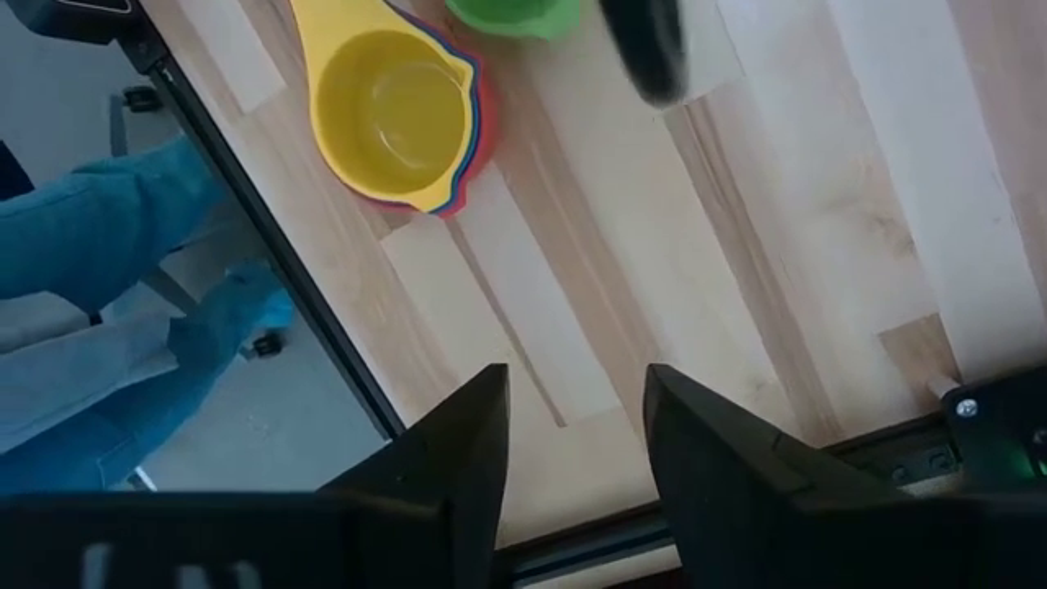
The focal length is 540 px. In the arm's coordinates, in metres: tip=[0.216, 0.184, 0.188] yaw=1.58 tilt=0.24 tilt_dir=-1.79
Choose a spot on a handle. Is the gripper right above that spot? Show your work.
Handle: at (645, 26)
Spot straight below the gripper: (636, 228)
Offset right in the picture ≈ -0.001 m
Offset up in the picture ≈ 0.098 m
Picture right, in the arm's axes = (cos(yaw), sin(yaw)) = (cos(1.58), sin(1.58)) = (-0.009, 1.000)
Picture up, in the arm's axes = (-sin(yaw), cos(yaw)) = (-1.000, -0.009)
Move = offset right × picture right + offset up × picture up = -0.001 × (-0.009, 1.000) + 0.098 × (-1.000, -0.009) = (-0.098, -0.002) m
New position = tip + move = (0.216, 0.184) + (-0.098, -0.002) = (0.118, 0.182) m
Length of the move = √((-0.098)² + (-0.002)²) = 0.098 m
Lined up (within 0.02 m)? 0.098 ≥ 0.02, so no
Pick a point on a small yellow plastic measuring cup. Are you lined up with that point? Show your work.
Small yellow plastic measuring cup: at (395, 89)
Spot straight below the gripper: (636, 228)
Offset right in the picture ≈ -0.121 m
Offset up in the picture ≈ 0.070 m
Picture right, in the arm's axes = (cos(yaw), sin(yaw)) = (cos(1.58), sin(1.58)) = (-0.009, 1.000)
Picture up, in the arm's axes = (-sin(yaw), cos(yaw)) = (-1.000, -0.009)
Move = offset right × picture right + offset up × picture up = -0.121 × (-0.009, 1.000) + 0.070 × (-1.000, -0.009) = (-0.069, -0.122) m
New position = tip + move = (0.216, 0.184) + (-0.069, -0.122) = (0.147, 0.062) m
Length of the move = √((-0.069)² + (-0.122)²) = 0.140 m
Lined up (within 0.02 m)? 0.140 ≥ 0.02, so no
